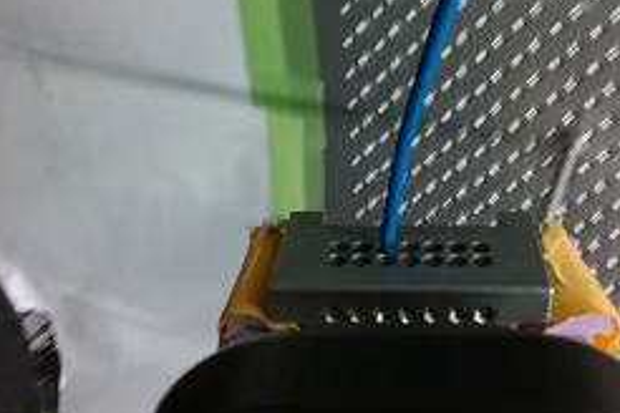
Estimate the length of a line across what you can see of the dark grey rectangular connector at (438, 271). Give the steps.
True size ≈ 4.1 cm
Edge pixels: (273, 271), (545, 271)
Apparent size = 545 - 273 = 272 px
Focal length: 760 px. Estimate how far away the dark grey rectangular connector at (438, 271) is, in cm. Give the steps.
Depth = focal length * true size / apparent size = 760 * 4.1 / 272 = 11.5 cm
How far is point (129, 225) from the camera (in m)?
0.604
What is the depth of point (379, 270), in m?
0.114
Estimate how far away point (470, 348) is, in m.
0.083
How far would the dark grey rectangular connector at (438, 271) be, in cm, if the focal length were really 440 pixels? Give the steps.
Depth = focal length * true size / apparent size = 440 * 4.1 / 272 = 6.6 cm
